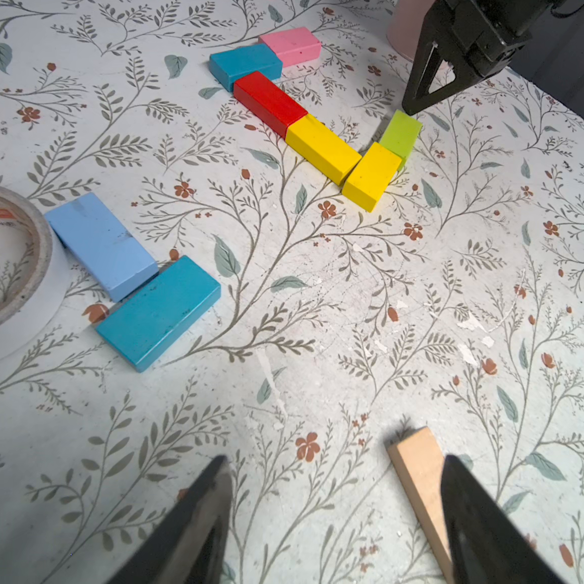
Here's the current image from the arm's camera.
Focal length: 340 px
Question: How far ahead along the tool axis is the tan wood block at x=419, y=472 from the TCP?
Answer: 2.3 inches

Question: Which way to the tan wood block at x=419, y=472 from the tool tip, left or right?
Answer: right

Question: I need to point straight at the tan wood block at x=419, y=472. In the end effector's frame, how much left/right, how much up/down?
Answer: right: 1.8 inches, down: 3.3 inches

